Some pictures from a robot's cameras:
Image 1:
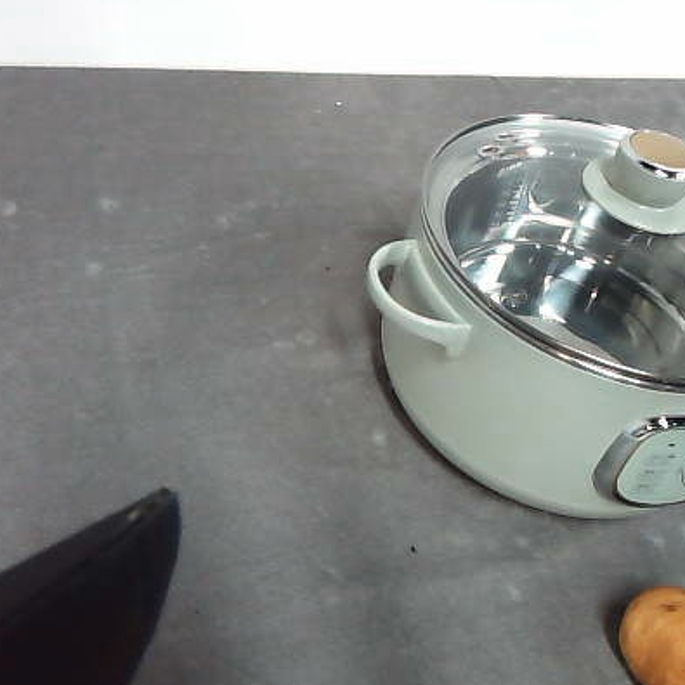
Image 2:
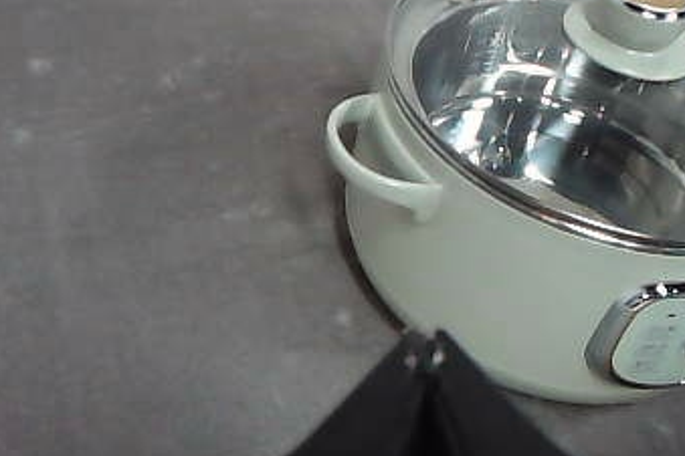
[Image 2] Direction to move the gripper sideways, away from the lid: left.
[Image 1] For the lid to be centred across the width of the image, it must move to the left.
